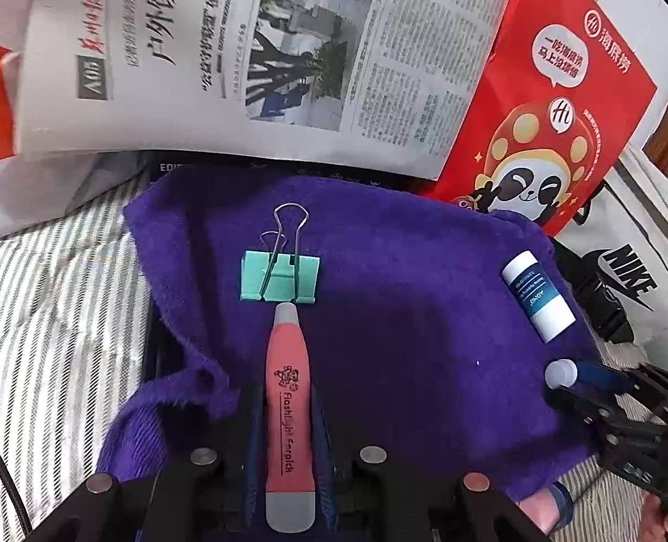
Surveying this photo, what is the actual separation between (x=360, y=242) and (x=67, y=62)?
0.204 m

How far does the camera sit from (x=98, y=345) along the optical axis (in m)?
0.139

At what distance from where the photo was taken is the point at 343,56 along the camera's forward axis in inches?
6.56

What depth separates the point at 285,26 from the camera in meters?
0.145

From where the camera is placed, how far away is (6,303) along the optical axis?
0.418 feet

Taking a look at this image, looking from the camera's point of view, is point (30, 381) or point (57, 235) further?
point (57, 235)

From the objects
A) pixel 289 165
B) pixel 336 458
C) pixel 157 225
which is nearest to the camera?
pixel 336 458

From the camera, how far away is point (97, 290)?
15.8 cm

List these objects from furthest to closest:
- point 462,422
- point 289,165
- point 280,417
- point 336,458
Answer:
point 289,165 > point 462,422 > point 280,417 > point 336,458

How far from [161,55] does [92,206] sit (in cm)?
13.4

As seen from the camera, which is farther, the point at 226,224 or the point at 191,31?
the point at 226,224

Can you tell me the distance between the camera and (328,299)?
199 millimetres

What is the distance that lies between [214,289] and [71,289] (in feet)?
0.288

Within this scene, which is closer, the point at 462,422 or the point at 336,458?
the point at 336,458

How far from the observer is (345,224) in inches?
9.20

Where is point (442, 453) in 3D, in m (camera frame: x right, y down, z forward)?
(0.062, 0.096, 0.158)

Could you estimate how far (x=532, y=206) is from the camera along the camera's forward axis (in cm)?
30.3

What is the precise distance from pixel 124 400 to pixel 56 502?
0.063m

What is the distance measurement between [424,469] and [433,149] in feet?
0.668

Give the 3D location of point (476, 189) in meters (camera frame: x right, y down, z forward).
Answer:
(0.125, -0.072, 0.271)

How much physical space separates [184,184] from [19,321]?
0.127 meters

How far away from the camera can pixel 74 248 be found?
16.8 cm

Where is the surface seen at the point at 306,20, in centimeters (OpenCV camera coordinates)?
(-0.9, -13.6, 14.7)
